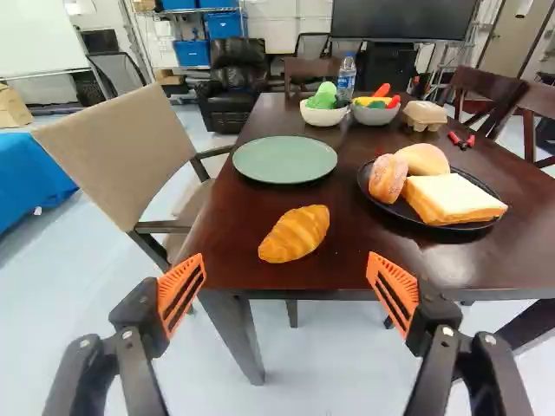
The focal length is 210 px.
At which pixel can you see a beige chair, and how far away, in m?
[129, 147], 0.545 m

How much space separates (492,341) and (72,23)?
16.003 feet

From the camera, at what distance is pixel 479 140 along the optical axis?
622 mm

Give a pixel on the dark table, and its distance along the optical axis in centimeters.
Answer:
[346,247], 31.6 centimeters

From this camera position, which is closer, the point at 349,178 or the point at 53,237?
the point at 349,178

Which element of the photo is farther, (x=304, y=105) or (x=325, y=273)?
(x=304, y=105)

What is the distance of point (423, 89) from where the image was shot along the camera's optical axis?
356.6 cm

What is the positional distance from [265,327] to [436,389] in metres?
0.930

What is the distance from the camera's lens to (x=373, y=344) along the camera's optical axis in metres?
0.840

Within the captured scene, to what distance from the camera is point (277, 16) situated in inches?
118.28

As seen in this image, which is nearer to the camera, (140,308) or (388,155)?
(140,308)

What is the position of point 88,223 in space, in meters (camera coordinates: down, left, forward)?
(0.048, 1.412, 1.448)

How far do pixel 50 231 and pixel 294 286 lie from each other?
6.513 ft

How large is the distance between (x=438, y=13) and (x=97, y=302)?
4110 millimetres

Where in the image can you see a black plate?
(365, 184)

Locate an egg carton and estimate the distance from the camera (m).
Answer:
[425,116], 0.653 m

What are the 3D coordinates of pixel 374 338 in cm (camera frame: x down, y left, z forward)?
(50.8, -36.5, 85.7)

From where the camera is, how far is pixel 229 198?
0.409 meters

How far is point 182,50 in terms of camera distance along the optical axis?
2.801 metres

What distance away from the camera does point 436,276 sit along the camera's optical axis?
0.903 ft

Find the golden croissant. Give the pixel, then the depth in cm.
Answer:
[296, 235], 28.6 cm

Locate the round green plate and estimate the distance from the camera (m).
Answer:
(285,159), 0.519 m

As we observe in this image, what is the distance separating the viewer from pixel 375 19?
248.1 cm
